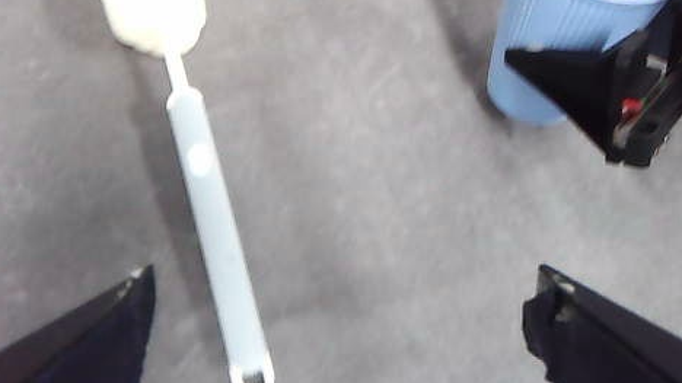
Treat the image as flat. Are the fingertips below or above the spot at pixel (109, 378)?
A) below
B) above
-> B)
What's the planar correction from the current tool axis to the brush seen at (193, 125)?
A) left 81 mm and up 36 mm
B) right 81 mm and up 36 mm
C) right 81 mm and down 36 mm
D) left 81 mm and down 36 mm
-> D)
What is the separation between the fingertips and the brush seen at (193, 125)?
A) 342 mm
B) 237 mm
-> B)
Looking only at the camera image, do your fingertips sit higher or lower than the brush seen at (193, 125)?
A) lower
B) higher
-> A)
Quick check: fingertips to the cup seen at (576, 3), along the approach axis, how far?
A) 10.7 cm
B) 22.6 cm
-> B)
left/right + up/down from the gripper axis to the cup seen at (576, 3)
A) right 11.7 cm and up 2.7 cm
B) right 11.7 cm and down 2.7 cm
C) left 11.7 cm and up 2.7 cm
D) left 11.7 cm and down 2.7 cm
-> A)
